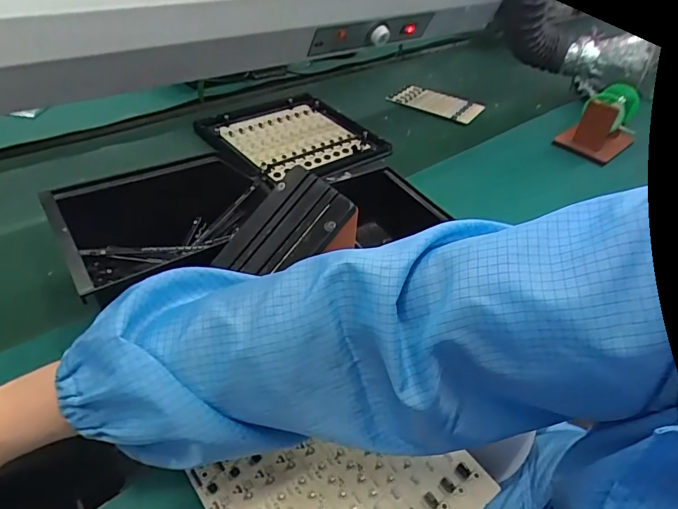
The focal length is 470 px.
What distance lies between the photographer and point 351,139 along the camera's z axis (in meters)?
0.826

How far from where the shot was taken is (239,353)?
27.5 centimetres

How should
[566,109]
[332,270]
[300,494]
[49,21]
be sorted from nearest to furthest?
[332,270] < [300,494] < [49,21] < [566,109]

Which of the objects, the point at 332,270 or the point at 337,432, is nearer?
the point at 332,270

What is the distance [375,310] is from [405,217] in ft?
1.275

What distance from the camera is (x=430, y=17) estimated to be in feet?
2.608

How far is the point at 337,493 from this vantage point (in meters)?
0.374

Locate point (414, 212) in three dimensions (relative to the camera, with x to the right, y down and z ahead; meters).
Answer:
(0.103, -0.057, 0.641)

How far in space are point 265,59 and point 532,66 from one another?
0.690m

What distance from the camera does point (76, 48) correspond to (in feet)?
1.507

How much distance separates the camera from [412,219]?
645mm

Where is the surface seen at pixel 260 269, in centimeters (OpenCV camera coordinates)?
(-6.3, 1.2, 37.9)

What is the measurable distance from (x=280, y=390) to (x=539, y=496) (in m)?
0.388

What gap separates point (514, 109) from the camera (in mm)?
1033

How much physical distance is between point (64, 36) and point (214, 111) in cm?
39.7

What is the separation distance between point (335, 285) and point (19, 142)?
26.62 inches

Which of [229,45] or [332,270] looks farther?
[229,45]

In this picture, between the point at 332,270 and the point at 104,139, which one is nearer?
the point at 332,270

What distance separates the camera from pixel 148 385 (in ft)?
0.866

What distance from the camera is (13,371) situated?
0.430 metres

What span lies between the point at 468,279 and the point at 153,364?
0.184 meters

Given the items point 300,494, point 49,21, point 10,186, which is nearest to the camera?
point 300,494

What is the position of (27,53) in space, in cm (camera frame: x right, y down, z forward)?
(-28.9, -18.7, 43.8)
